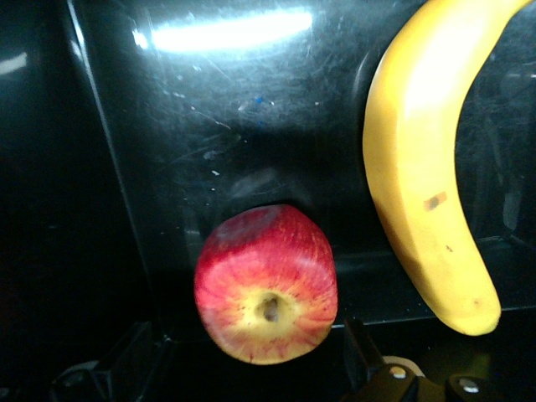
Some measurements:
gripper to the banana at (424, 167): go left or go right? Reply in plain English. Right, judging by the image.
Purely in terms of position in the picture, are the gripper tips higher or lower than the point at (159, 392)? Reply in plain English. In the picture, the gripper tips appear higher than the point at (159, 392).
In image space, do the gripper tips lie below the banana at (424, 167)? Yes.
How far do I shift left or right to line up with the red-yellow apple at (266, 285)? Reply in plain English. 0.9 cm to the right, roughly.
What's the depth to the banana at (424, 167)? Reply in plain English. Approximately 14.7 cm.
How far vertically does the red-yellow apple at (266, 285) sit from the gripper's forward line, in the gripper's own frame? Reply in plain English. Just 3.2 cm up.
